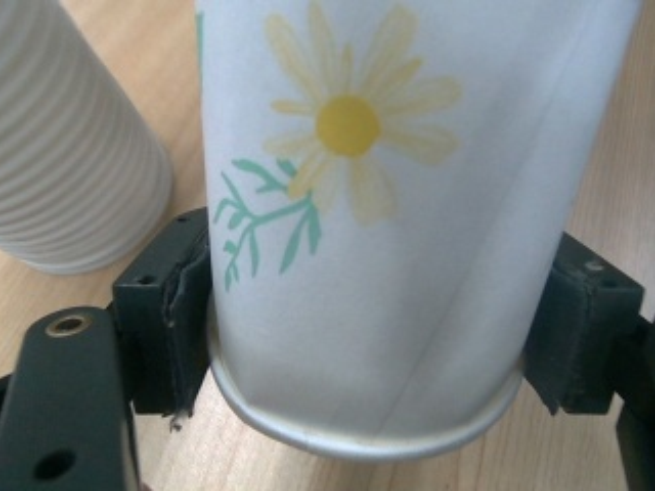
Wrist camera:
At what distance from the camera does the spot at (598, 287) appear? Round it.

0.07 m

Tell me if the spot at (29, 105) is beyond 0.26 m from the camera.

no

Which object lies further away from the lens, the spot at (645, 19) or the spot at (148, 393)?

the spot at (645, 19)

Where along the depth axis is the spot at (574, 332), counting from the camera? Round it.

0.07 m

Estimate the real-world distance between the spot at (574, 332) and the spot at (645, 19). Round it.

0.19 m

